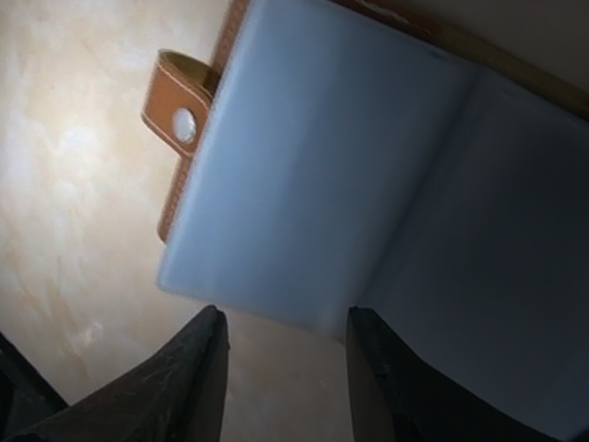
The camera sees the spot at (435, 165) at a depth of 172 mm.
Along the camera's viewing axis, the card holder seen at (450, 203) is 173 mm out.
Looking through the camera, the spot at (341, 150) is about 173 mm away.
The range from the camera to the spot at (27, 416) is 329 mm.
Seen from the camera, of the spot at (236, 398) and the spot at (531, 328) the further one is the spot at (236, 398).
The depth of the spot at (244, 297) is 182 mm.
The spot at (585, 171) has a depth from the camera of 152 mm.
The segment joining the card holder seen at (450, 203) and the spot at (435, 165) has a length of 11 mm.
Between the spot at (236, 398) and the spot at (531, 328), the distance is 125 mm.
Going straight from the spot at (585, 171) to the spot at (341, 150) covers 61 mm.
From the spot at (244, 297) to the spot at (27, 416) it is 208 mm.
